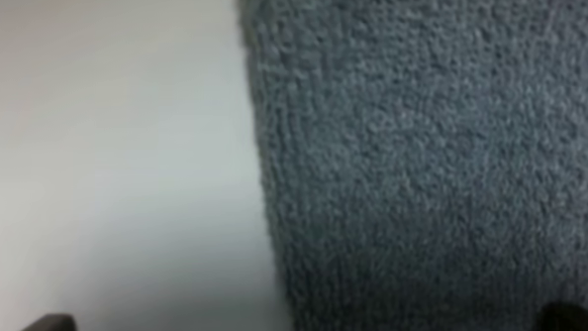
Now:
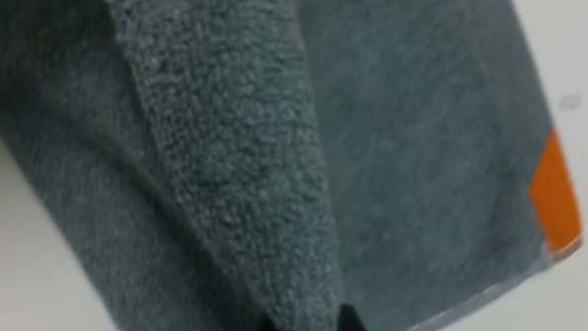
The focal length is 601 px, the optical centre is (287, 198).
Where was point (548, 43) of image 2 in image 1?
out of view
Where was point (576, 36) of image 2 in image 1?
out of view
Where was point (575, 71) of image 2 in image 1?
out of view
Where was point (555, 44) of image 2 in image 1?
out of view
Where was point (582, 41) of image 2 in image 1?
out of view
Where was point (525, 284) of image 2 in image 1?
out of view
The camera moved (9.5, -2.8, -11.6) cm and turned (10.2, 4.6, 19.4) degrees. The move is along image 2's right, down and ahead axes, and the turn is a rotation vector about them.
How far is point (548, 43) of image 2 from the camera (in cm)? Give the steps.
Match in image 1: out of view, so can't triangulate
Depth by eye ≈ 24.9 cm
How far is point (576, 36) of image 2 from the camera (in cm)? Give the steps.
Match in image 1: out of view, so can't triangulate
Depth by eye ≈ 25.1 cm
